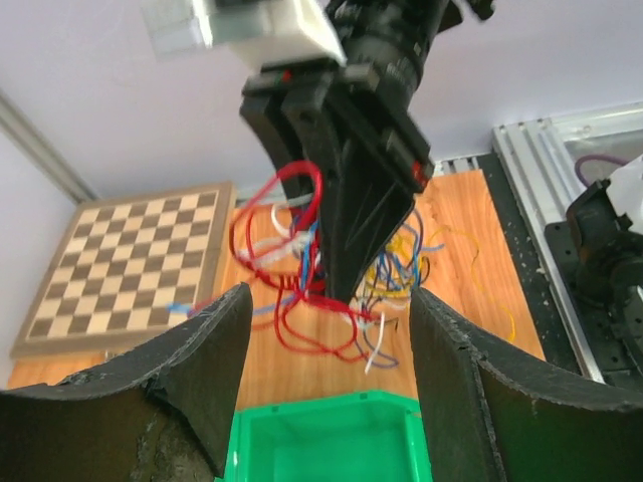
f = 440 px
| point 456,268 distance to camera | 56.4 cm |
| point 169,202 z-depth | 72.8 cm |
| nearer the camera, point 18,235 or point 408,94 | point 408,94 |
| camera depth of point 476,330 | 10.4 cm |
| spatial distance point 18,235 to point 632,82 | 95.7 cm |
